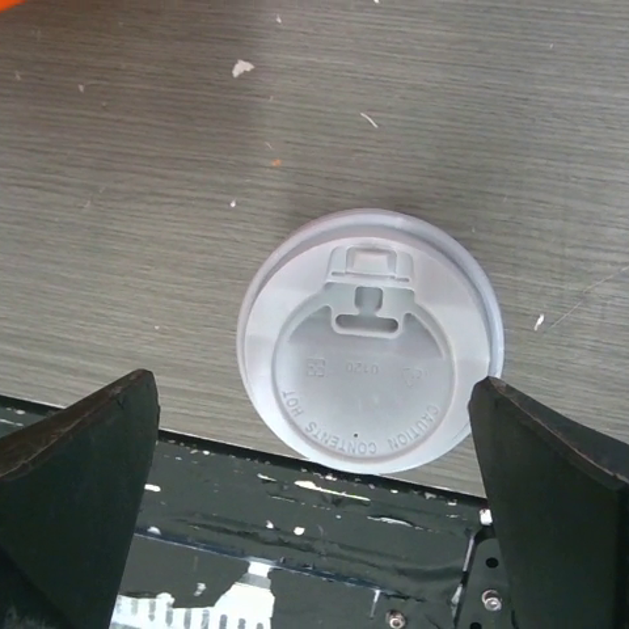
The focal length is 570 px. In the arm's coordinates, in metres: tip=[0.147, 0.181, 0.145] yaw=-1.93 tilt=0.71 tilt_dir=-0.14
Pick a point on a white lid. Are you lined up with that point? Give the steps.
White lid: pixel (371, 340)
Spot straight below the gripper: (333, 359)
Offset right in the picture: about 0.012 m
Offset up in the picture: about 0.007 m
Picture right, in the arm's axes = (cos(yaw), sin(yaw)) = (cos(-1.93), sin(-1.93)) = (-0.352, -0.936)
Picture up, in the arm's axes = (-sin(yaw), cos(yaw)) = (0.936, -0.352)
Move = offset right * picture right + offset up * picture up = 0.012 * (-0.352, -0.936) + 0.007 * (0.936, -0.352) = (0.002, -0.014) m
New position = tip + move = (0.147, 0.181) + (0.002, -0.014) = (0.149, 0.167) m
Distance to move = sqrt(0.002^2 + (-0.014)^2) = 0.014 m
Lined up (within 0.02 m)? 0.014 < 0.02, so yes
